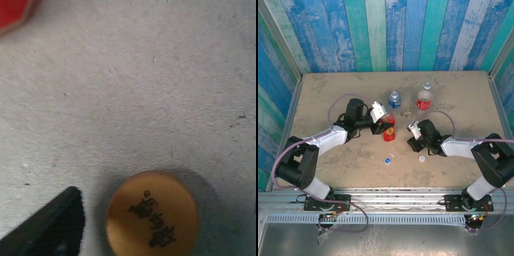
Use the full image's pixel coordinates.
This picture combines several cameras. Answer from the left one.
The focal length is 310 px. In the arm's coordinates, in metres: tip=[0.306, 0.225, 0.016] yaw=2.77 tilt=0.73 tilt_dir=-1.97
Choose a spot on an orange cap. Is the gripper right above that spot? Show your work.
Orange cap: pixel (152, 221)
Spot straight below the gripper: (171, 202)
Gap right in the image ≈ -0.006 m
Gap up in the image ≈ -0.006 m
Image right, in the arm's axes = (cos(yaw), sin(yaw)) = (cos(2.77), sin(2.77)) = (-0.932, 0.363)
Image up, in the arm's axes = (-sin(yaw), cos(yaw)) = (-0.363, -0.932)
Move = gap right × image right + gap up × image up = -0.006 × (-0.932, 0.363) + (-0.006) × (-0.363, -0.932) = (0.008, 0.003) m
Target = tip + move = (0.306, 0.225) + (0.008, 0.003) = (0.314, 0.228) m
Distance to move = √(0.008² + 0.003²) = 0.009 m
Lined up (within 0.02 m)? 0.009 < 0.02, so yes
